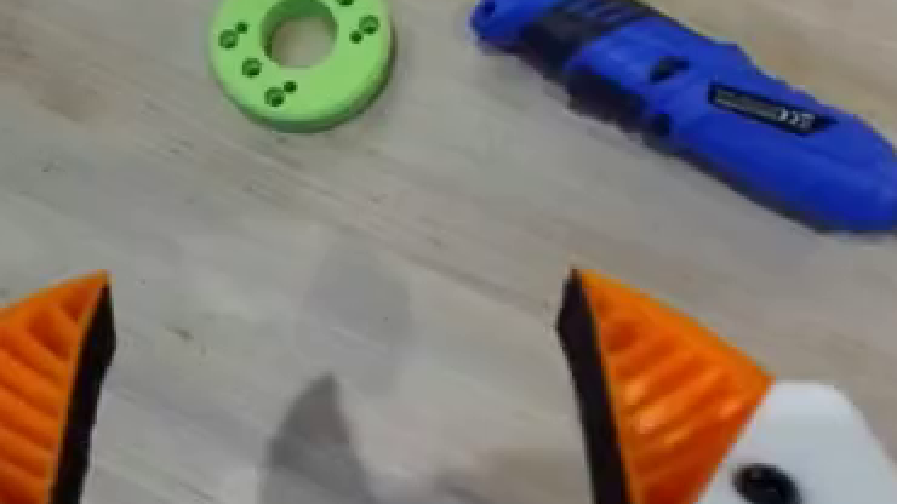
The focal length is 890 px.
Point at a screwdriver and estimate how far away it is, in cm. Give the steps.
Location: (667, 81)
Opposite edges: (697, 163), (750, 60)
Size in pixels = sqrt((750 - 697)^2 + (163 - 60)^2) = 116 px
Physical size: about 4.9 cm
Distance from the camera = focal length * physical size / size in pixels = 890 * 4.9 / 116 = 37.6 cm
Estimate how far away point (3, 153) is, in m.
0.455
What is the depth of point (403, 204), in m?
0.428
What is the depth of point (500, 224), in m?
0.421
